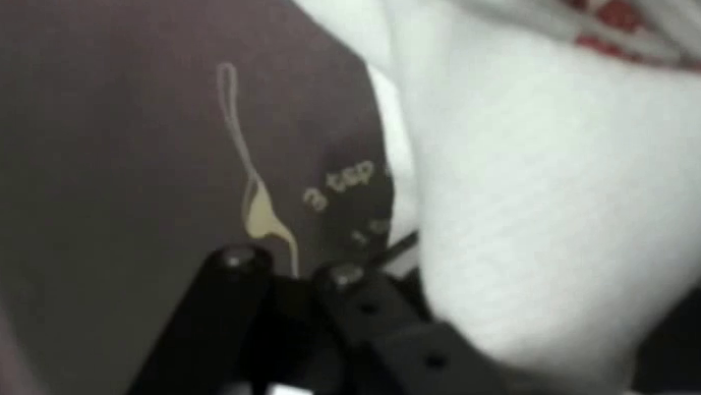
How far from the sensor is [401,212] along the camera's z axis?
16.3cm

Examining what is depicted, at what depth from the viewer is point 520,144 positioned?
0.113 meters

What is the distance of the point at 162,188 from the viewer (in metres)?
0.180

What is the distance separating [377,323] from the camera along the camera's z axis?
11.4 cm

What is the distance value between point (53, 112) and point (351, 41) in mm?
80

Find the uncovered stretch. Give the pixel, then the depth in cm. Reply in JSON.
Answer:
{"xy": [96, 114], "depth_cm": 17.7}

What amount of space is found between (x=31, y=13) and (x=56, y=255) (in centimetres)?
6.3

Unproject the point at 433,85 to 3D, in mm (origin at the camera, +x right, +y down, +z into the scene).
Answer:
(14, -19, 123)

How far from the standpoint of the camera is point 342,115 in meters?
0.160

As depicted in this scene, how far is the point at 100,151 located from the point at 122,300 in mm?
41

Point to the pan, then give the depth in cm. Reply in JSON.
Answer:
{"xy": [126, 185], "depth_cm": 18.2}

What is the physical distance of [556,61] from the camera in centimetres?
11.0

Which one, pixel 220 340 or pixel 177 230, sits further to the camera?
pixel 177 230

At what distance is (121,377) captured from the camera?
0.207 metres

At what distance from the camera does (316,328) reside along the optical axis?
12.4 centimetres

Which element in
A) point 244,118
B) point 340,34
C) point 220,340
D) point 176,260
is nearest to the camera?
point 220,340

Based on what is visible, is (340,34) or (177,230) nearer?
(340,34)

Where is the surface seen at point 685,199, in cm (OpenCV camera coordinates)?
(4.9, 0.0, 10.9)

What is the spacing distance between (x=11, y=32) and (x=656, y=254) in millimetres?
147
